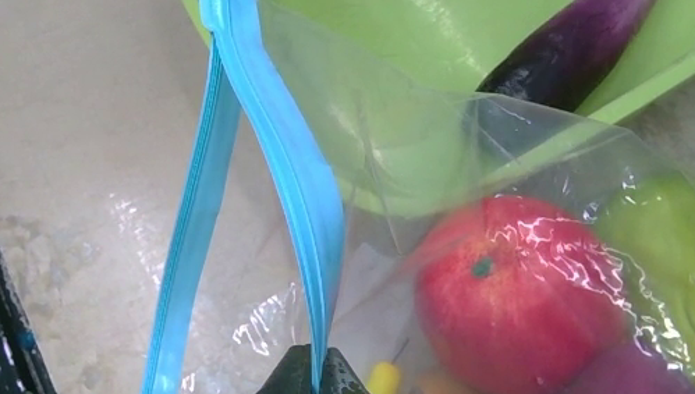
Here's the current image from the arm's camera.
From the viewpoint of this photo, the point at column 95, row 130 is forty centimetres away.
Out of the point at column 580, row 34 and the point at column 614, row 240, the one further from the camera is the point at column 580, row 34.
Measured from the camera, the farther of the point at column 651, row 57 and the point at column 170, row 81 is the point at column 170, row 81.
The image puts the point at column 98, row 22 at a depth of forty-two centimetres.
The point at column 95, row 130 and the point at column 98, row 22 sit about eight centimetres from each other.
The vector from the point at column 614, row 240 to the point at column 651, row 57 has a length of sixteen centimetres.
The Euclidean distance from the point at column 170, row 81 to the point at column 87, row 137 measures seven centimetres.
